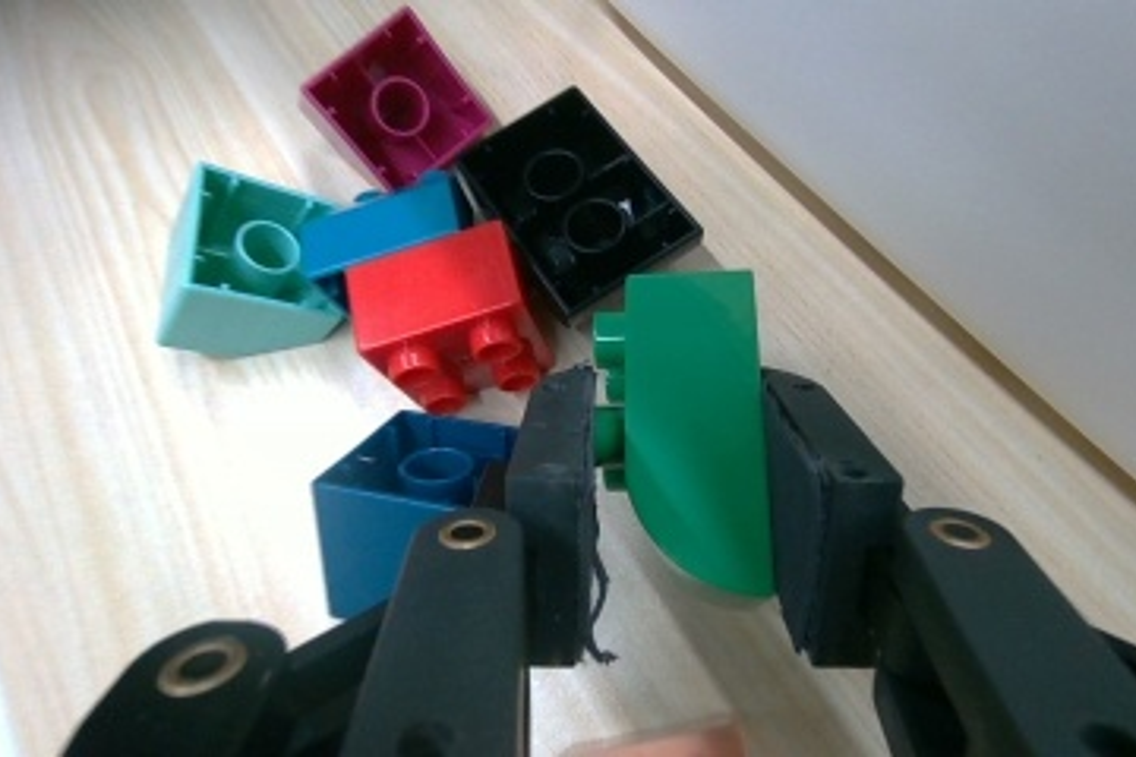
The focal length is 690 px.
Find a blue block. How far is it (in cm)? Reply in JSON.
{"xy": [392, 222], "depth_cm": 13.3}
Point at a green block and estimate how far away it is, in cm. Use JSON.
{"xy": [241, 307], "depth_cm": 14.4}
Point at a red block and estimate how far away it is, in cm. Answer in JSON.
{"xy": [446, 332], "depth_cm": 12.5}
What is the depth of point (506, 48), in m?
0.188
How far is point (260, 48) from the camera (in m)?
0.200
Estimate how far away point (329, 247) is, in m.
0.133
